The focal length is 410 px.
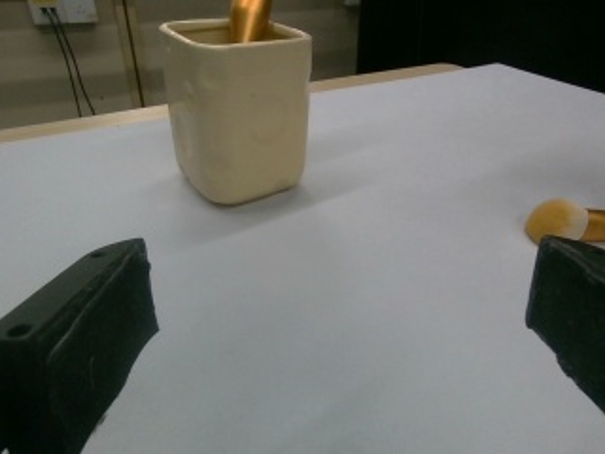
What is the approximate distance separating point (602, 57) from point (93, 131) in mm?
1098

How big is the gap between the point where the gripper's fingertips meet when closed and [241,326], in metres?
0.110

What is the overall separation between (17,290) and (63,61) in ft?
4.259

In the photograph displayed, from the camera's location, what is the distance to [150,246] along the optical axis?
0.834ft

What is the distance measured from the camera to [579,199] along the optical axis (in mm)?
326

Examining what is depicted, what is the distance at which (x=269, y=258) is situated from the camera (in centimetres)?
25.0

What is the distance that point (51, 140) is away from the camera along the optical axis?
36.9 centimetres

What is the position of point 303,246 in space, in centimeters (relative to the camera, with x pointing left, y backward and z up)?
(-0.1, -26.1, -1.3)

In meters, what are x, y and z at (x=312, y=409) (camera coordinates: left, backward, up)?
(-0.004, -0.172, -0.077)

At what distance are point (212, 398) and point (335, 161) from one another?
23.7 cm

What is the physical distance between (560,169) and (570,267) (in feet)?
1.134

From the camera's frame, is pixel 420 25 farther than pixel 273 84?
Yes

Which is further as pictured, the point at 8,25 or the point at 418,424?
the point at 8,25

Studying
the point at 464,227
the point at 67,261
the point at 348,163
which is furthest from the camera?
the point at 348,163

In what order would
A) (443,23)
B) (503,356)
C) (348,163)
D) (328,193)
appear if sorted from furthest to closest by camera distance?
(443,23) > (348,163) > (328,193) > (503,356)

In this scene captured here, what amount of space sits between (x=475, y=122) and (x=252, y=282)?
34.7 centimetres

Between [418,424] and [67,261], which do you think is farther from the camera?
[67,261]

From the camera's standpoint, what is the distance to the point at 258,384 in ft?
0.591

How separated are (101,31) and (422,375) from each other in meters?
1.456

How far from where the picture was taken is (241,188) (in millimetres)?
283

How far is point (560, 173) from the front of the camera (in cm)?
36.3

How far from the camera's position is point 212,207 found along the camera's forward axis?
294mm

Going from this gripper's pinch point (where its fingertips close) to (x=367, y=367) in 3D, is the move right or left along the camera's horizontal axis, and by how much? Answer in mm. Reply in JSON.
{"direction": "right", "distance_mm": 22}

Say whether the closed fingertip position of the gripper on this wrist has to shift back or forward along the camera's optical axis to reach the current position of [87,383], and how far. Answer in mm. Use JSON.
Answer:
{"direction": "back", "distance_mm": 47}

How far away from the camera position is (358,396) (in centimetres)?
17.8

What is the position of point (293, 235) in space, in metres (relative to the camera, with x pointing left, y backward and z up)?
(0.006, -0.270, -0.006)

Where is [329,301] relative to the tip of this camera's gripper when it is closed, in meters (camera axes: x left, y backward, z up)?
(-0.006, -0.109, -0.033)
